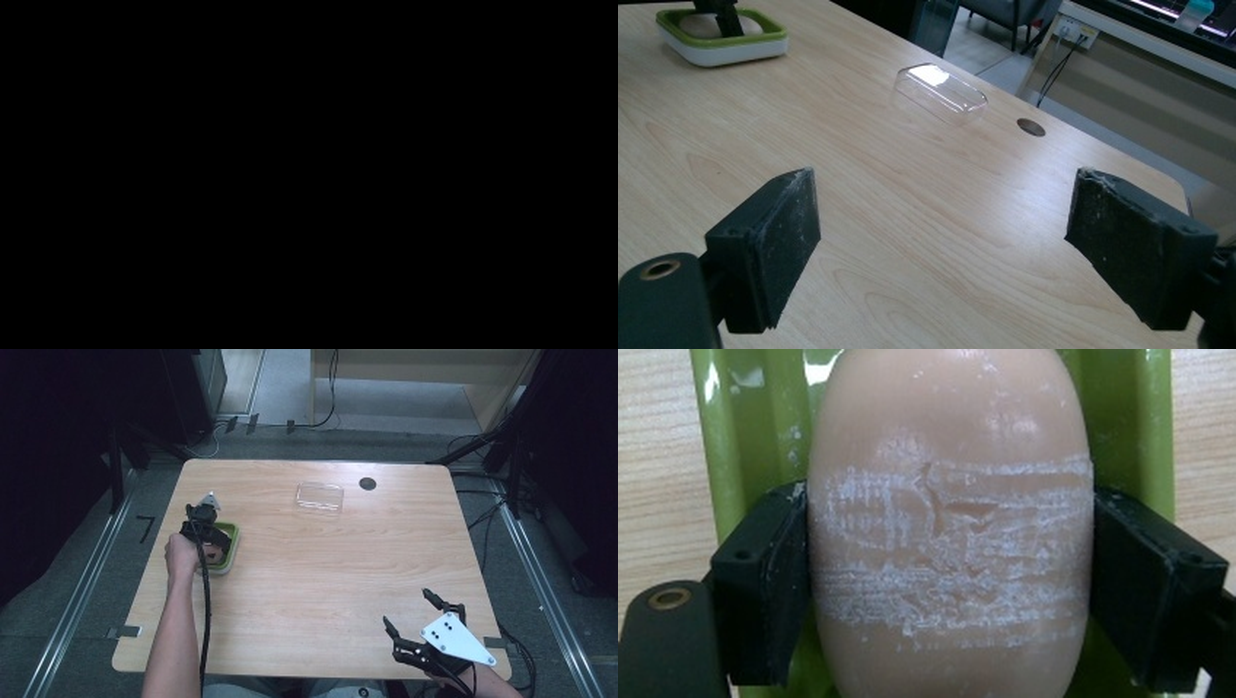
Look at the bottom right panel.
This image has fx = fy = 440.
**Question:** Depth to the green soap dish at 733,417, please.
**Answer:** Roughly 8.9 cm from the viewpoint.

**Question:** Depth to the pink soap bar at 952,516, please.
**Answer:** Roughly 7.1 cm from the viewpoint.

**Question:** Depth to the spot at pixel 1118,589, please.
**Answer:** Roughly 7.9 cm from the viewpoint.

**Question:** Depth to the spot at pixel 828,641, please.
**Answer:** Roughly 8.0 cm from the viewpoint.

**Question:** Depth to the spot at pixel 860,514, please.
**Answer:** Roughly 7.3 cm from the viewpoint.

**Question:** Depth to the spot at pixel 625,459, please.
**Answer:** Roughly 11.8 cm from the viewpoint.

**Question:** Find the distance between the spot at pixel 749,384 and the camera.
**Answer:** Close to 9.7 cm.

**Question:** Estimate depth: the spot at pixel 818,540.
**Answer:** 7.8 cm.

